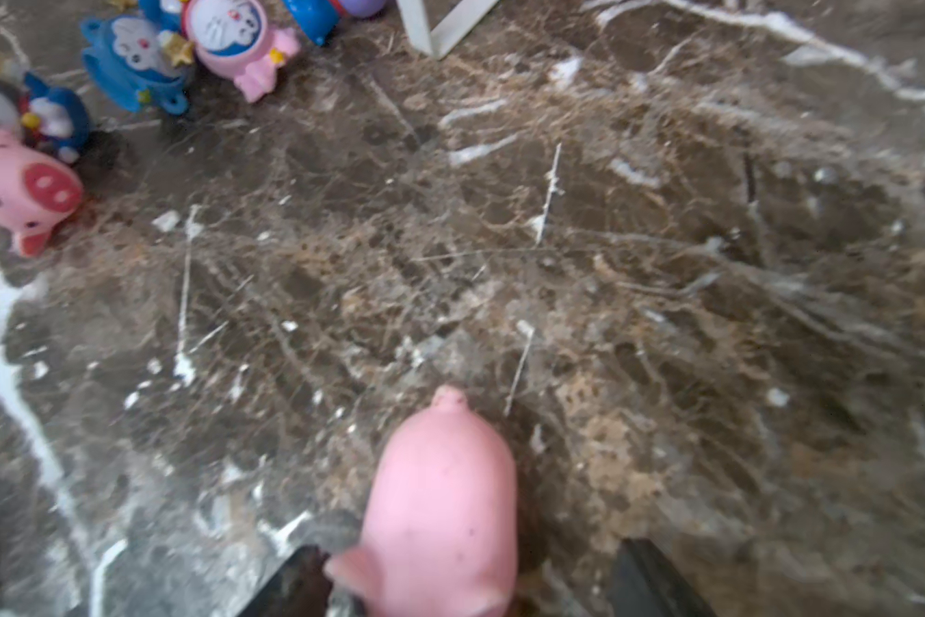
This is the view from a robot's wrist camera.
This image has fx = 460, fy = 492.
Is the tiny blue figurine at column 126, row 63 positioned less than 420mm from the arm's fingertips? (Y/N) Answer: Y
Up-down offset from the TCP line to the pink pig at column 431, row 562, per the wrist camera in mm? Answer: 11mm up
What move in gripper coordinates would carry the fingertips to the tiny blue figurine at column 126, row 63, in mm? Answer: 126mm to the left / 86mm up / 119mm forward
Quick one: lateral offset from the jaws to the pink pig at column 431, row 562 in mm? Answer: 8mm to the left
